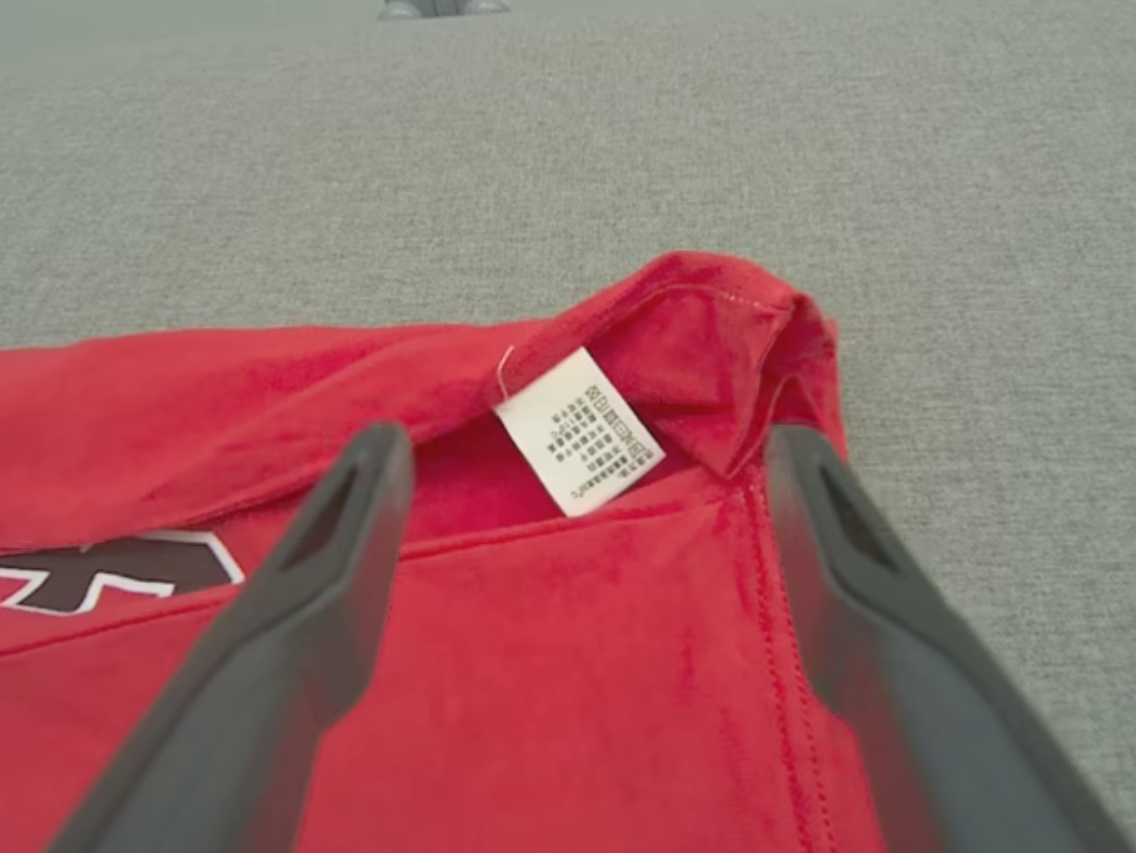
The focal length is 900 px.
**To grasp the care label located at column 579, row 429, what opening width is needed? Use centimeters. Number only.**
2.6

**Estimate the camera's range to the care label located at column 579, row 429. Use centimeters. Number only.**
19.7

